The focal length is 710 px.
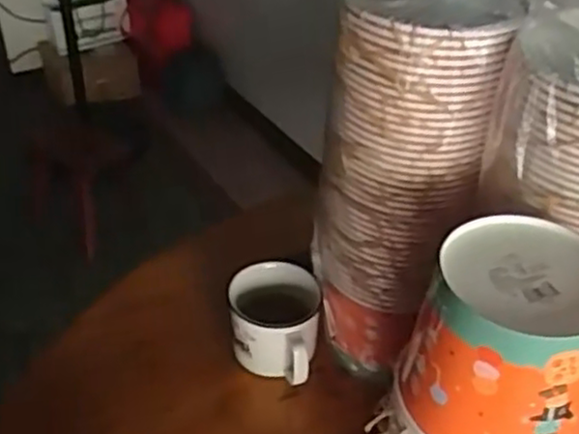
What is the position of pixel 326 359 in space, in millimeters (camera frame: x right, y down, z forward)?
(44, 168, 843)

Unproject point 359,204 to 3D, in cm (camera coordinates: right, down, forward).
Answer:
(6.7, -1.2, 68.6)

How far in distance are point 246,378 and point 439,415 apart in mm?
362

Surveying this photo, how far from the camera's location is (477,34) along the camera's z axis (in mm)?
555

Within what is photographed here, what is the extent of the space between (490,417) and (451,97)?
0.255 meters

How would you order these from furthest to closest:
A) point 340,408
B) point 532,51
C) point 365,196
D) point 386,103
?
point 340,408
point 365,196
point 386,103
point 532,51

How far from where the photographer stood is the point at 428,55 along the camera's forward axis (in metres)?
0.567

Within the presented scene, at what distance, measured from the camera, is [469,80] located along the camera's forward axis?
22.82 inches

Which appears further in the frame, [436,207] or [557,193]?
[436,207]

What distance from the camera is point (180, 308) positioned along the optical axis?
3.125 ft

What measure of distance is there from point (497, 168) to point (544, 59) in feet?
0.312

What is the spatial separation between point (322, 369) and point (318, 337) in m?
0.038

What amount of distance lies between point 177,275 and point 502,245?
0.546 metres

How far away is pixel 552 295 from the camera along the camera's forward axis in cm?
50.4

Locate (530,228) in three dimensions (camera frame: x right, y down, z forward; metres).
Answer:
(0.185, 0.009, 0.546)

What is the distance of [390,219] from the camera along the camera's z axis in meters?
0.680

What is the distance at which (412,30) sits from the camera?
1.839ft

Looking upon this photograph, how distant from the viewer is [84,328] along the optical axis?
932 millimetres

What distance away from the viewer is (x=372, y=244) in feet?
2.305

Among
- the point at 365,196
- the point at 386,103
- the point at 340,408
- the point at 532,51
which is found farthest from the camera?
the point at 340,408

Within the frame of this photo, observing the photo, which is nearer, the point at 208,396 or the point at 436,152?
the point at 436,152

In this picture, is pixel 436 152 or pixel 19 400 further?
pixel 19 400

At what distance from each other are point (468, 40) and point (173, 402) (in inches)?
20.92
